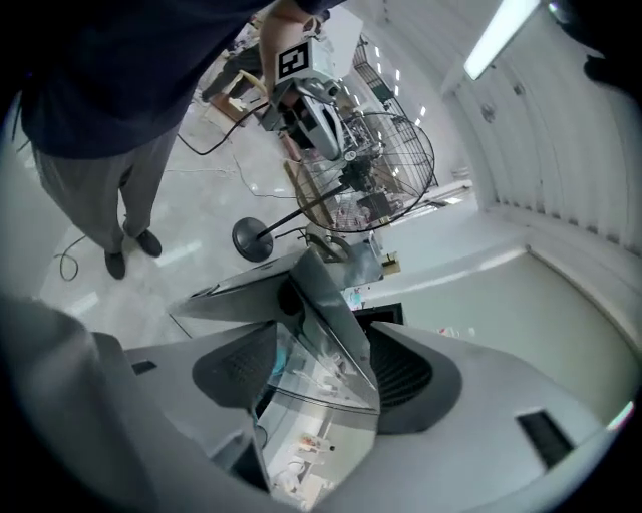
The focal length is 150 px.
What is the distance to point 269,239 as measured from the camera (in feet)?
4.65

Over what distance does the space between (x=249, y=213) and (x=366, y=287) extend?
1535 mm

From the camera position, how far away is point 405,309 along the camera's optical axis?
55.22 inches

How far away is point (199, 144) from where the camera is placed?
0.97 metres

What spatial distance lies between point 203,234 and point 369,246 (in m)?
1.53

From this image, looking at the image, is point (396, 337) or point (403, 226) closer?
point (396, 337)

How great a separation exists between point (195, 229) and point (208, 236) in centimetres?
10.5

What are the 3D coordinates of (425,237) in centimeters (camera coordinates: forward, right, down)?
(213.8, 160.9, -20.5)

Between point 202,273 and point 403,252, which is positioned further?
point 403,252

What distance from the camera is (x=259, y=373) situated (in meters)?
0.07

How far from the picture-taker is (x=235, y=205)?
1.21m

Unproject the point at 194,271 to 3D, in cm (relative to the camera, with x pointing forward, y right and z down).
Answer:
(78.6, -82.4, 12.8)

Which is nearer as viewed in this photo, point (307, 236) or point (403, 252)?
point (307, 236)

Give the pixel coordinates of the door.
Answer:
[322, 401]

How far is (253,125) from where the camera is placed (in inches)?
68.47

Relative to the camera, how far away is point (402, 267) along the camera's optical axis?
1.75 meters

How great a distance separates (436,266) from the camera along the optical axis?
4.645 ft

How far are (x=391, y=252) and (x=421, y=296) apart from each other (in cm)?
92.5
